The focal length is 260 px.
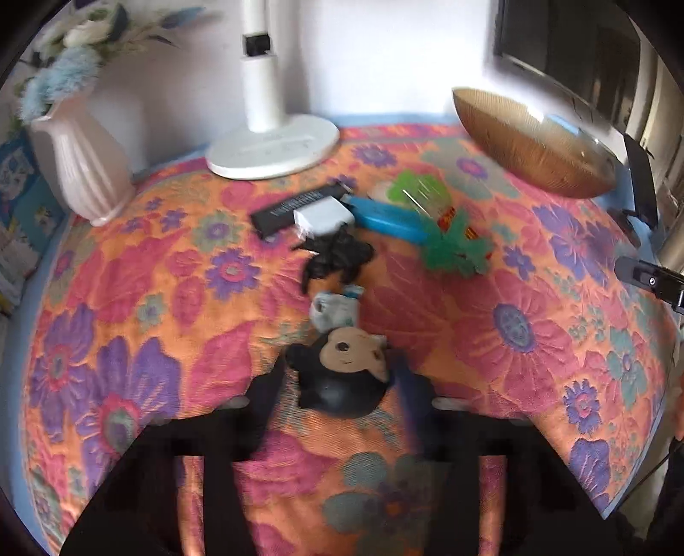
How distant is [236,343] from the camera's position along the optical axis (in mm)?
137

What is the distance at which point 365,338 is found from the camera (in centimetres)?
11.1

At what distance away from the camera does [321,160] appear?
24.7 centimetres

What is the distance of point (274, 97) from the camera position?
246mm

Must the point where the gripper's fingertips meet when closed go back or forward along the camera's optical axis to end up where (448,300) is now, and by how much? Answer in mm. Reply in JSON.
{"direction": "forward", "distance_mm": 23}

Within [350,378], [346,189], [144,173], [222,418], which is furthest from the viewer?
[144,173]

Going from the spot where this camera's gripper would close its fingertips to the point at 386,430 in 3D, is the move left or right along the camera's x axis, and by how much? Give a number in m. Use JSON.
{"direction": "right", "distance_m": 0.023}

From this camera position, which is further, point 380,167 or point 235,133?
point 235,133

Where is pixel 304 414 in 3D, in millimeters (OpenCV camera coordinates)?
(-17, 62, 116)

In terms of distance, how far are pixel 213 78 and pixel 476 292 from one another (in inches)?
16.12

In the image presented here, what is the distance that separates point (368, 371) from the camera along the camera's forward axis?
0.324 feet

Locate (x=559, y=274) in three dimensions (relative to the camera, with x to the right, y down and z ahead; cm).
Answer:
(18.8, -1.0, 16.5)

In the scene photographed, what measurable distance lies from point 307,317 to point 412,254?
3.28 inches

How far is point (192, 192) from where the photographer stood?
225 mm

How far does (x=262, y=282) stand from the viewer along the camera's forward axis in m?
0.162

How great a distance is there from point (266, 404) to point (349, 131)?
32.8cm

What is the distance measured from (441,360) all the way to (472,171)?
9.02 inches

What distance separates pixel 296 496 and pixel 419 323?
0.113 metres

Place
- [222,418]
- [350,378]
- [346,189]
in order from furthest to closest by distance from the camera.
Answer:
[346,189] → [350,378] → [222,418]

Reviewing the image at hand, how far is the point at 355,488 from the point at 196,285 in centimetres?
15.4

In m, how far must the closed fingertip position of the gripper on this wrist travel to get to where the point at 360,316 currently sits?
0.027

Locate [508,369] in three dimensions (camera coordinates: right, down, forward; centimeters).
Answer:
(9.8, 4.9, 12.4)

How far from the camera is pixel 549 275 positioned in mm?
165

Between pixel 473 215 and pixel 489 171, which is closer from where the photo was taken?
pixel 473 215

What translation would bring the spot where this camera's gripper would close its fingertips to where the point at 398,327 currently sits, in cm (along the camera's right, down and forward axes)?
(3.3, -1.2, 1.3)

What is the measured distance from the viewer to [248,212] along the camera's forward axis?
20.4cm
